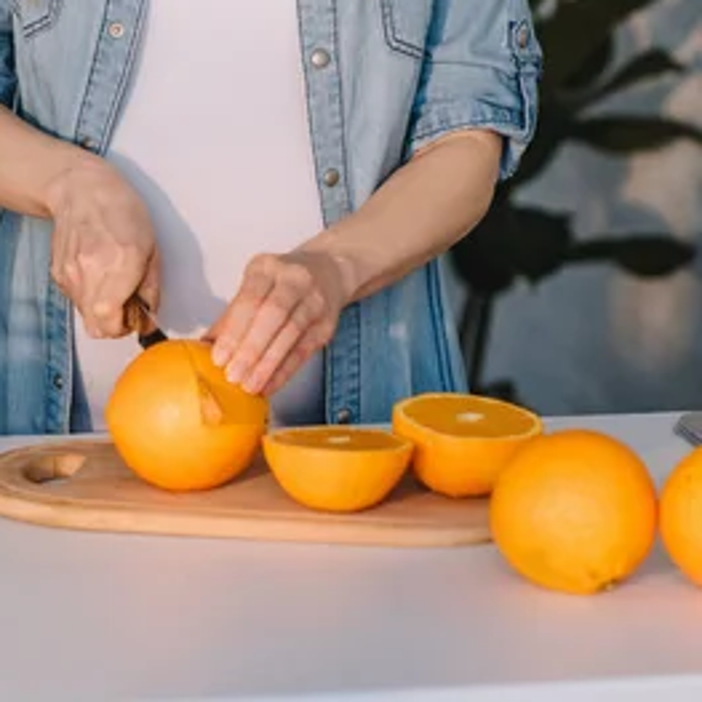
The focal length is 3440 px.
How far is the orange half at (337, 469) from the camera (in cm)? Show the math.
Endpoints: (263, 455), (412, 455)
True span ≈ 7.6 cm
Span in the image = 412 - 263 = 149 px
Depth = focal length * true span / span in the image = 3440 * 7.6 / 149 = 175.5 cm
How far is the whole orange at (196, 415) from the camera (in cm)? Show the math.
Endpoints: (104, 415), (268, 415)
True span ≈ 8.4 cm
Span in the image = 268 - 104 = 164 px
Depth = focal length * true span / span in the image = 3440 * 8.4 / 164 = 176.2 cm
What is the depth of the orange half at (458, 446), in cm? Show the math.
Endpoints: (392, 429), (542, 429)
True span ≈ 7.8 cm
Span in the image = 542 - 392 = 150 px
Depth = focal length * true span / span in the image = 3440 * 7.8 / 150 = 178.9 cm
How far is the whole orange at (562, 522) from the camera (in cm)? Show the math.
Endpoints: (488, 511), (657, 511)
True span ≈ 8.1 cm
Span in the image = 657 - 488 = 169 px
Depth = focal length * true span / span in the image = 3440 * 8.1 / 169 = 164.9 cm
